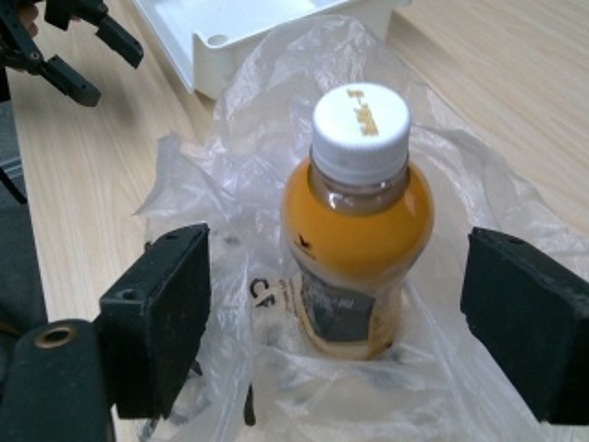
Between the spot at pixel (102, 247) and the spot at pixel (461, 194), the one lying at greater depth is the spot at pixel (102, 247).
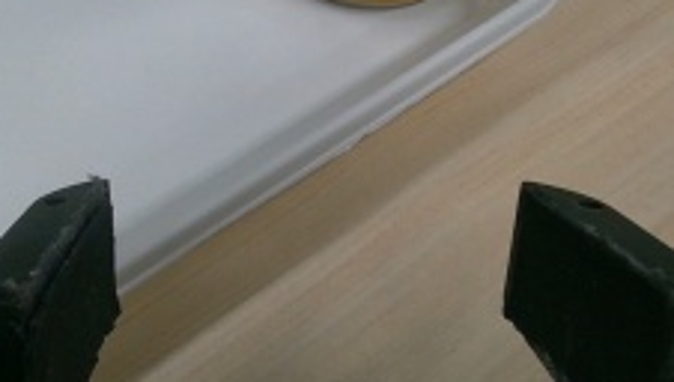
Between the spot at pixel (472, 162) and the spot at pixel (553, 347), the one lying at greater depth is the spot at pixel (472, 162).
